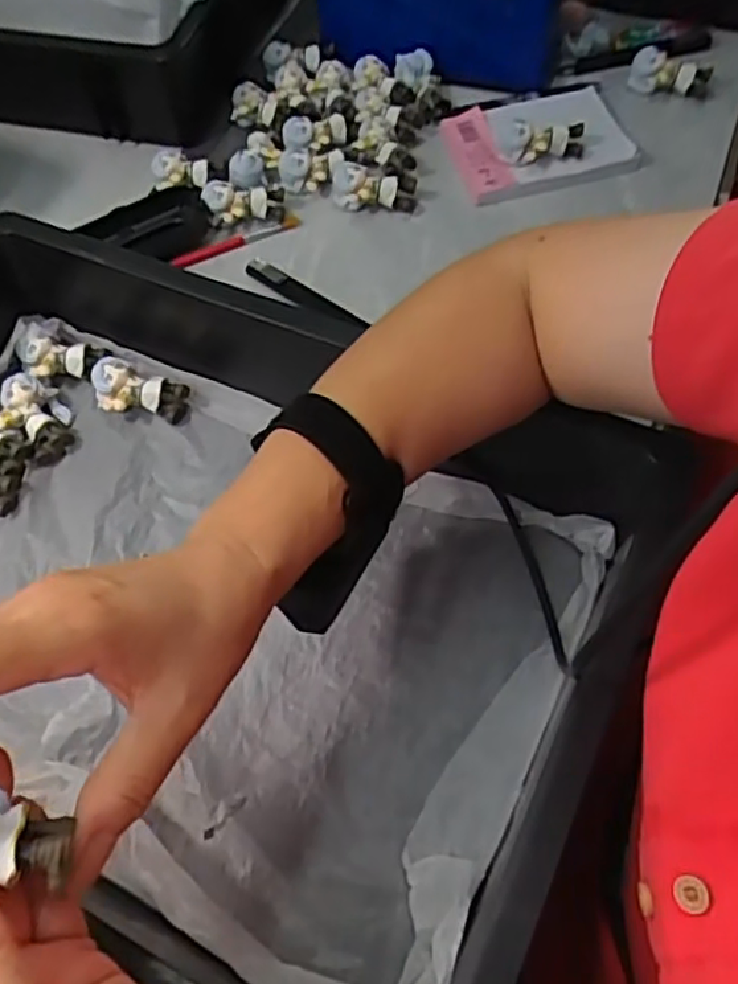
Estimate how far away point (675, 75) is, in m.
0.586
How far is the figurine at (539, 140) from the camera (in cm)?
56.8
